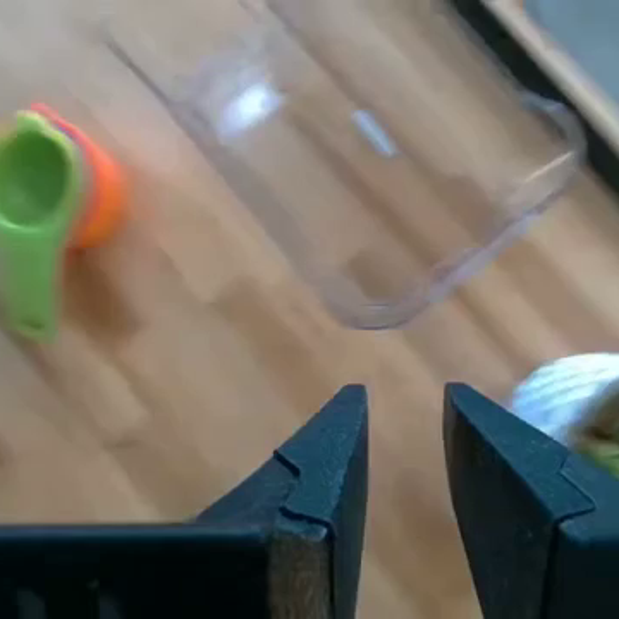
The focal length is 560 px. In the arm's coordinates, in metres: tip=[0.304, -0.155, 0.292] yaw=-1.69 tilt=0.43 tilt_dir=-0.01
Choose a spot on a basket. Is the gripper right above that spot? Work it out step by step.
Basket: at (365, 164)
Where the gripper would land: (391, 364)
Gap right in the image ~ -0.020 m
Gap up in the image ~ 0.148 m
Image right, in the arm's axes = (cos(yaw), sin(yaw)) = (cos(-1.69), sin(-1.69)) = (-0.119, -0.993)
Image up, in the arm's axes = (-sin(yaw), cos(yaw)) = (0.993, -0.119)
Move = gap right * image right + gap up * image up = -0.020 * (-0.119, -0.993) + 0.148 * (0.993, -0.119) = (0.149, 0.002) m
Target = tip + move = (0.304, -0.155) + (0.149, 0.002) = (0.453, -0.153) m
Length of the move = sqrt(0.149**2 + 0.002**2) = 0.149 m
Lined up (within 0.02 m)? 0.149 >= 0.02, so no
